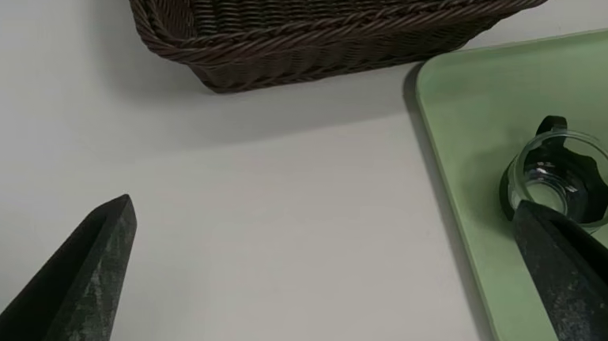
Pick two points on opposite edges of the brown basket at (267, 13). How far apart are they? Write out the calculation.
Actual size ≈ 26.0 cm
Edges: (134, 17), (504, 17)
Size in the image = 504 - 134 = 370 px
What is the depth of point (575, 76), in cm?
43.4
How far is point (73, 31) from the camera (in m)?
0.462
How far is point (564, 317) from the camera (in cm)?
10.3
